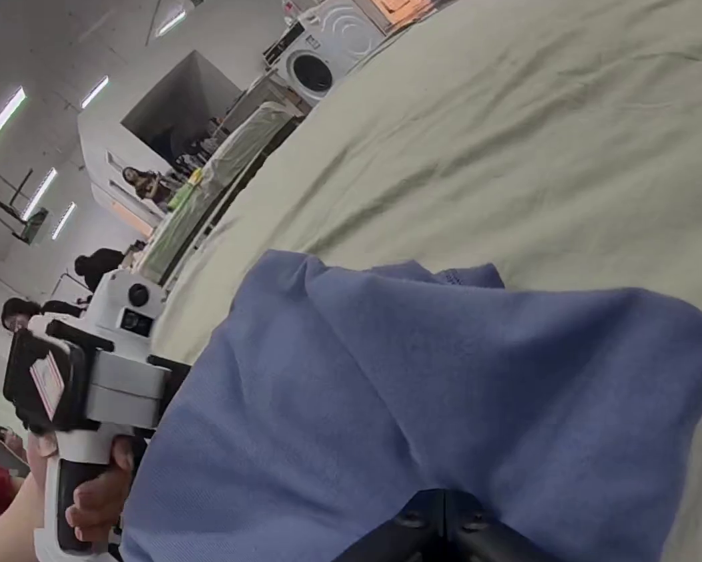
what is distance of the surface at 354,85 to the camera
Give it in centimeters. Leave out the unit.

79.8

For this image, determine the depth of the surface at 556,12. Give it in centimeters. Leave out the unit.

32.1

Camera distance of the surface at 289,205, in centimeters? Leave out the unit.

45.4

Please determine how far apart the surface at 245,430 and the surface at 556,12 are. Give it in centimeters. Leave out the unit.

48.2

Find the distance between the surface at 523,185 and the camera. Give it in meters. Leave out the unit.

0.170

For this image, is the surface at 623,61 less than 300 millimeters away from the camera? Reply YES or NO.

YES

